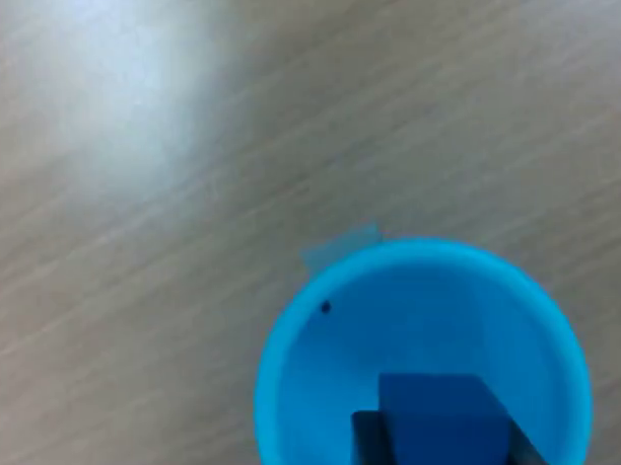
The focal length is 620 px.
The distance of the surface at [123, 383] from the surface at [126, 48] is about 13.8 cm.
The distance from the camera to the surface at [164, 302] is 25.8 cm.
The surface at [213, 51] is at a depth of 25.4 cm.
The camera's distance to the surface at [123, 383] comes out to 26.0 cm.
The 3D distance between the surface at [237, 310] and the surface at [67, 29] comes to 13.3 cm.
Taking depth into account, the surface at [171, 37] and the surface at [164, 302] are 10.8 cm apart.
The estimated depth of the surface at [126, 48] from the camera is 25.4 cm.
